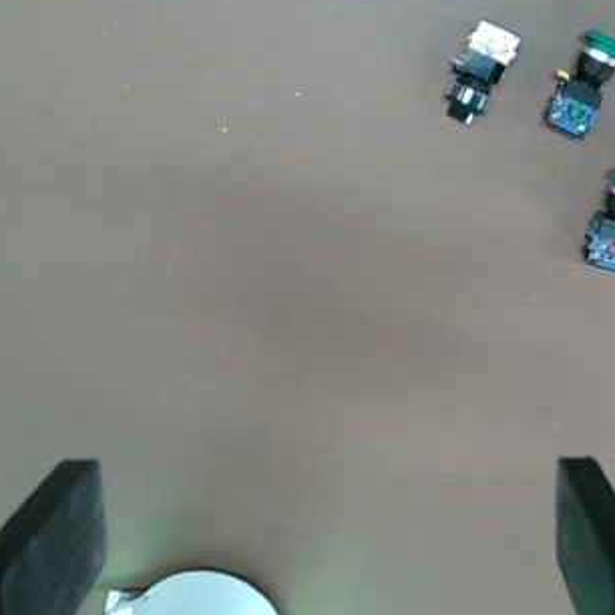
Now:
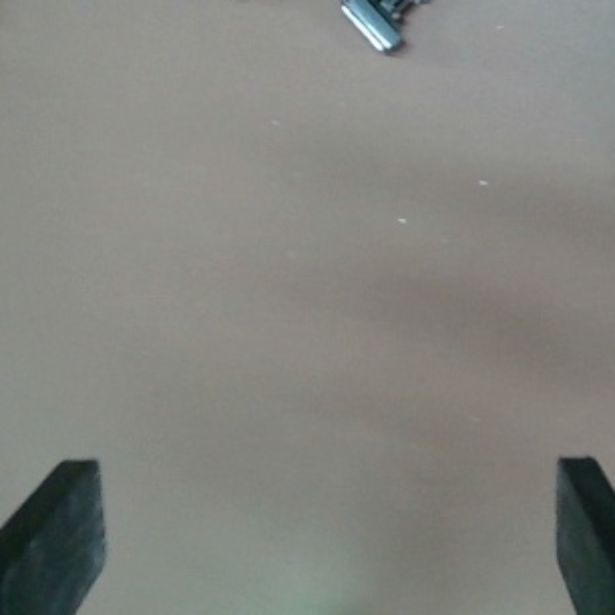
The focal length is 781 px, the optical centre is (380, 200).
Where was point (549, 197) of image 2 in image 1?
[357, 106]
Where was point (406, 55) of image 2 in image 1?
out of view
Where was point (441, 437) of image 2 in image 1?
[263, 336]
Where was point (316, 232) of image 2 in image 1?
[143, 141]
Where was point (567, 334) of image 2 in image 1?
[376, 234]
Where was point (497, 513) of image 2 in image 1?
[317, 406]
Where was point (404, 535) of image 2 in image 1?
[231, 434]
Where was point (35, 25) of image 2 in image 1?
out of view
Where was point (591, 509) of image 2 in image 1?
on the gripper
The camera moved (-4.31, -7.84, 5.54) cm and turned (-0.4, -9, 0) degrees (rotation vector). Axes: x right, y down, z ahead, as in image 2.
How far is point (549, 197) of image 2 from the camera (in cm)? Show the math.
Same point in image 1: (357, 106)
Lens distortion: small
With the camera's turn undone = (357, 106) rotated by (0.4, 9, 0) degrees = (480, 100)
Shift in y = 100 - 197 = -97 px
Pixels from centre = 100 - 200 = -100 px
Depth = (focal length * move down - pixels from centre * move ahead) / shift = (781 * (-7.84) - (-100) * 5.54) / (-97) = (-6123.04 - (-554)) / (-97) = -5569.04 / (-97) = 57.4 cm
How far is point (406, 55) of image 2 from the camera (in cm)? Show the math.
Same point in image 1: out of view, so can't triangulate
Estimated depth: about 56.4 cm
